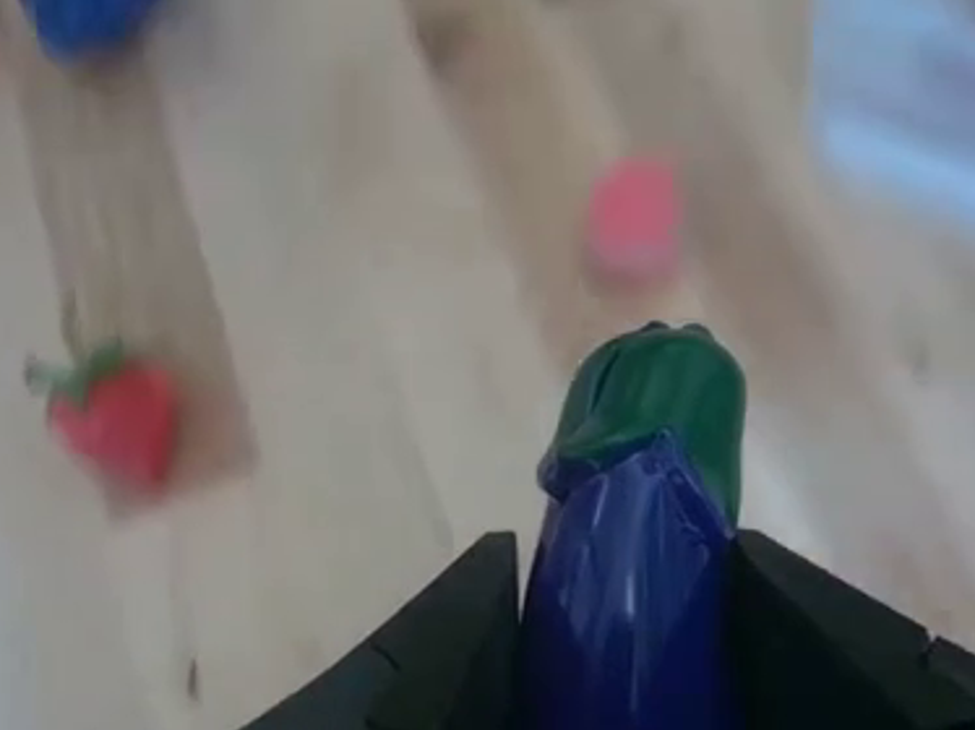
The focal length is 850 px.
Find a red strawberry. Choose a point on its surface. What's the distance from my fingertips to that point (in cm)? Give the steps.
Where the fingertips would meet: at (626, 563), depth ≈ 10.9 cm
Red strawberry: at (110, 410), depth ≈ 22.4 cm
Forward = object depth - fingertip depth = 22.4 - 10.9 = 11.5 cm
Right of the fingertips ≈ -12.5 cm
Down from the fingertips ≈ -2.1 cm
Straight-line distance = √(forward² + right² + down²) = √(11.5² + (-12.5)² + (-2.1)²) = 17.1 cm
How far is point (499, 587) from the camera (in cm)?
8.7
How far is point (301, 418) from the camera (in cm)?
24.5
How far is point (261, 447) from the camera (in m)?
0.243
